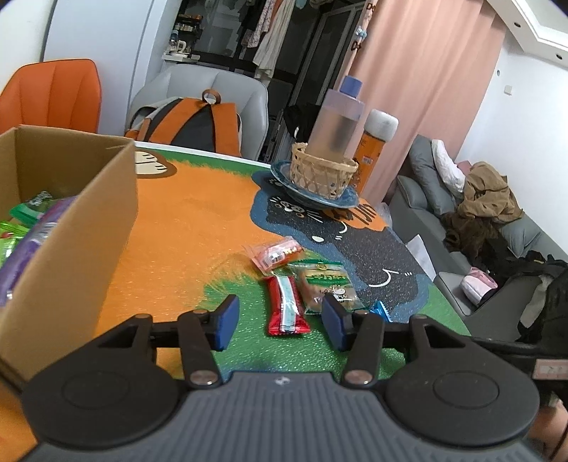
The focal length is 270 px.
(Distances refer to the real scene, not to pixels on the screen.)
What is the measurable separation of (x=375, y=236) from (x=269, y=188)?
194 mm

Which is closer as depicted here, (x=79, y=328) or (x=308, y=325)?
(x=79, y=328)

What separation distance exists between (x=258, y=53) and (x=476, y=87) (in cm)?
201.5

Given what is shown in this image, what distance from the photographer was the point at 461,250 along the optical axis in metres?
1.43

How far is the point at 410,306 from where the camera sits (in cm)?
29.5

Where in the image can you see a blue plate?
[334, 201]

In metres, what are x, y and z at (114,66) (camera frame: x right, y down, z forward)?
(-0.652, -0.668, 0.716)

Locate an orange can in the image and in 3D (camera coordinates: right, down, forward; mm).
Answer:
(373, 149), at (171, -163, 454)

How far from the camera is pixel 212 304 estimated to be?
8.39 inches

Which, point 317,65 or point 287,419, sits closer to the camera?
point 287,419

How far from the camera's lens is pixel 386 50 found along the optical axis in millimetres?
1273

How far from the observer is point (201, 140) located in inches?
26.12

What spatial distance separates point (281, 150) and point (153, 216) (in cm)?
164.1

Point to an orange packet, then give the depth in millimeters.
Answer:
[275, 254], 262 millimeters

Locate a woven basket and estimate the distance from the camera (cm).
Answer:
[321, 174], 39.0 cm

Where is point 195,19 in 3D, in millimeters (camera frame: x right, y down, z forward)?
(-950, -2393, 2044)

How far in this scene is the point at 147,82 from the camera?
850 mm

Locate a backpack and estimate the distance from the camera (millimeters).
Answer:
(192,121), 672 millimeters

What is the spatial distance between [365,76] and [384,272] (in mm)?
1522

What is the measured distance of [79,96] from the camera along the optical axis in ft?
2.13

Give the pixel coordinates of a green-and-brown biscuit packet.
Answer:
(325, 284)

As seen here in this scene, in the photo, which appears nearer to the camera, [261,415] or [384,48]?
[261,415]

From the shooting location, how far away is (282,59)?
2.69 meters
